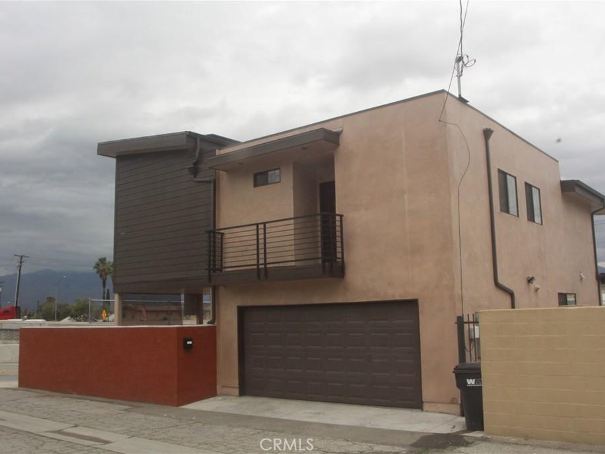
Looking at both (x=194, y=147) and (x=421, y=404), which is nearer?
(x=421, y=404)

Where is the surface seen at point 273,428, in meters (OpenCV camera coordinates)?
(-0.53, 3.74, 10.60)

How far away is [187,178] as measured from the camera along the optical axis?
1599 centimetres

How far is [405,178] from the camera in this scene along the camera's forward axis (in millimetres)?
12030

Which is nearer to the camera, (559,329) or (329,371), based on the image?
(559,329)

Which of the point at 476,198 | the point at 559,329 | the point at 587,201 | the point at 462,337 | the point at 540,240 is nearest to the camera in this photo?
the point at 559,329

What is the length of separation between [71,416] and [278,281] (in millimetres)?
5460

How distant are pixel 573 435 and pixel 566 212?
11430mm

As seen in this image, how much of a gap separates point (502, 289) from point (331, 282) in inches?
152

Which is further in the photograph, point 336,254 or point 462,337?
point 336,254

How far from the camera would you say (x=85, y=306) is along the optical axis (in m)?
64.8

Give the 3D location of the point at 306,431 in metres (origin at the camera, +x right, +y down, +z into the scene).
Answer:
(0.07, 3.65, 10.17)

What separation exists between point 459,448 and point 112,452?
18.0 feet

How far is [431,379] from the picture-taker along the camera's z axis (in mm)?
11108

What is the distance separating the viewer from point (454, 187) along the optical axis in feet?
37.9

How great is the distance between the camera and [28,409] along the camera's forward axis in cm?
1373

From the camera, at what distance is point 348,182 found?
12945mm

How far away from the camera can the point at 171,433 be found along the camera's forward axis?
10.6 meters

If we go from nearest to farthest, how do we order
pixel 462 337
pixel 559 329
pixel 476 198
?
1. pixel 559 329
2. pixel 462 337
3. pixel 476 198

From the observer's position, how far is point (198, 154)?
15779mm

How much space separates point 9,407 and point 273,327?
6.77 meters

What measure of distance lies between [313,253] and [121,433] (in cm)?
571

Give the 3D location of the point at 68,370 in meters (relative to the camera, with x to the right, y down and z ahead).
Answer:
(-6.51, 4.00, 15.94)
